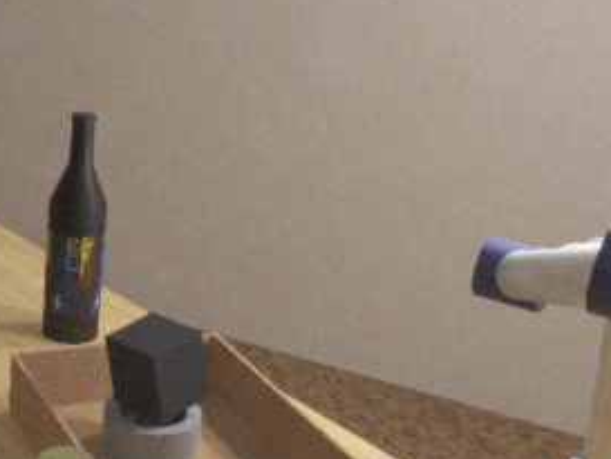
What's the distance to the bottle at (74, 242) from the camera position?
A: 7.1 feet
B: 2.9 feet
C: 4.6 feet
Answer:
C: 4.6 feet
Of the two, the point at (52, 428) and the point at (88, 162), which one is farther back?
A: the point at (52, 428)
B: the point at (88, 162)
Answer:
B: the point at (88, 162)
depth of the box at (157, 366)
A: 12.2 feet
B: 22.1 feet
C: 3.7 feet
D: 6.7 feet
Answer:
C: 3.7 feet
Looking at this photo, is the point at (19, 319) farther from the camera than the point at (16, 395)?
A: No
B: Yes
Answer:
B: Yes
Checking: how far is the point at (229, 350) from my camera right now?
A: 4.3 feet
B: 2.9 feet
C: 9.7 feet
D: 6.5 feet
Answer:
A: 4.3 feet
Does the point at (119, 305) lie beyond 10 feet of the camera?
A: Yes
B: No
Answer:
B: No
The point at (104, 433) — depth?
A: 7.4 feet
B: 3.8 feet
Answer:
B: 3.8 feet
